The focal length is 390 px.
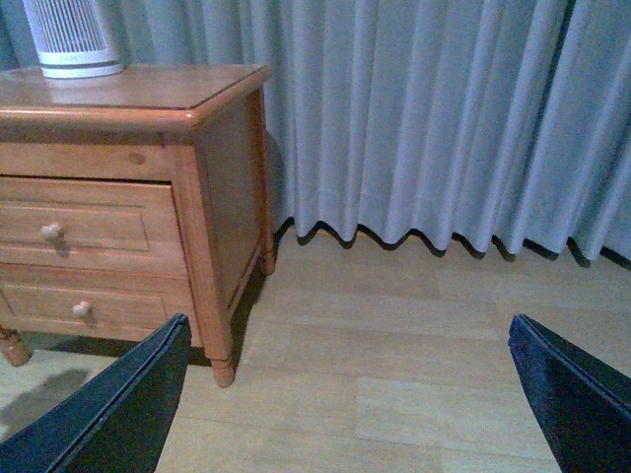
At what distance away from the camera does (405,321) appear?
87.4 cm

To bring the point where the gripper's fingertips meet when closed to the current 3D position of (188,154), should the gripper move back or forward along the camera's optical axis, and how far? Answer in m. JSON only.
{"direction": "forward", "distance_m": 0.362}

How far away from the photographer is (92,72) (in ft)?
2.164

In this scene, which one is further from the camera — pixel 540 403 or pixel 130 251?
pixel 130 251

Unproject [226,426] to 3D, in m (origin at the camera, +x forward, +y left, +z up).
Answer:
(0.652, 0.149, -0.309)

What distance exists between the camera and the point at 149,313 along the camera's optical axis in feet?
1.992

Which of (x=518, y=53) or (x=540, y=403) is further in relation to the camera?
(x=518, y=53)

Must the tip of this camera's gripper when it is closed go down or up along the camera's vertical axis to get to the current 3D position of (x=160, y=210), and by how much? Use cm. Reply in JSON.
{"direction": "up", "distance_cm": 6.3}

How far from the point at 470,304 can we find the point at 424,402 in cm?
32.1

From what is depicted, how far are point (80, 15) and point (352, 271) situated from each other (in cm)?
76.4

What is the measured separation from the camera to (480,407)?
2.251ft

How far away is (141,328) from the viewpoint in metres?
0.624

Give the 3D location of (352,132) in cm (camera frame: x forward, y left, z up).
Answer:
(93.4, -8.7, 25.9)

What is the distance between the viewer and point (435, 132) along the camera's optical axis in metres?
0.927

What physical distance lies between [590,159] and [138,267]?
0.988 meters

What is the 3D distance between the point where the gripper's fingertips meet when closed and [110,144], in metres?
0.467

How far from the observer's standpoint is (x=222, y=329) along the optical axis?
0.607 m

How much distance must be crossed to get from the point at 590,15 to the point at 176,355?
99.5 cm

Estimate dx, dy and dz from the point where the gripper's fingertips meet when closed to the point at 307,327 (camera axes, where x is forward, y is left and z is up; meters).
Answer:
(0.753, 0.026, -0.165)

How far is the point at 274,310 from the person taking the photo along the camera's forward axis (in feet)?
2.937

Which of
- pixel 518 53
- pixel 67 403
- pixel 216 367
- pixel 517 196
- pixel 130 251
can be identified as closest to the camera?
pixel 67 403

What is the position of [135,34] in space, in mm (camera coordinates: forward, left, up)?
(853, 395, 453)

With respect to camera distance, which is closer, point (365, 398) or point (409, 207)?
point (365, 398)

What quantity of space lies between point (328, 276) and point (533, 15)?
710mm

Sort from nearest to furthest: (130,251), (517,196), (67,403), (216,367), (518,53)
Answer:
(67,403) → (130,251) → (216,367) → (518,53) → (517,196)

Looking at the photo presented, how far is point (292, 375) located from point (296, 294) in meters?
0.243

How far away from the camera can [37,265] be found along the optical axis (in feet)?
1.920
